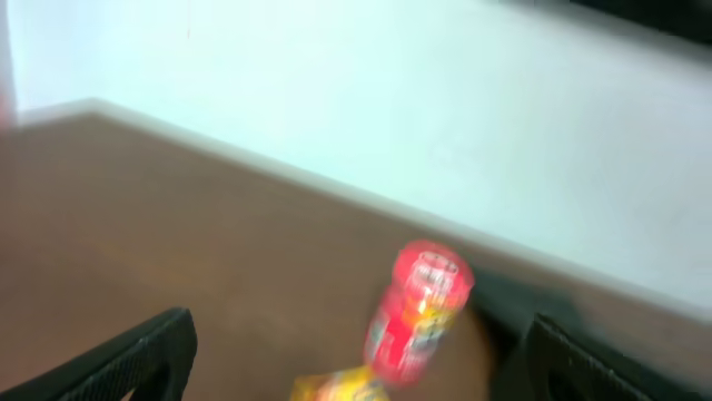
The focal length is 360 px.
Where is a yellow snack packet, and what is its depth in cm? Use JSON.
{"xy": [352, 384], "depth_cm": 28.9}
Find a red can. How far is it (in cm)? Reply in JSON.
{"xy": [426, 294], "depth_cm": 30.8}
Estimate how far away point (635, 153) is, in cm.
57.1
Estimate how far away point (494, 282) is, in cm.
55.4
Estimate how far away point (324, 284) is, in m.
0.43
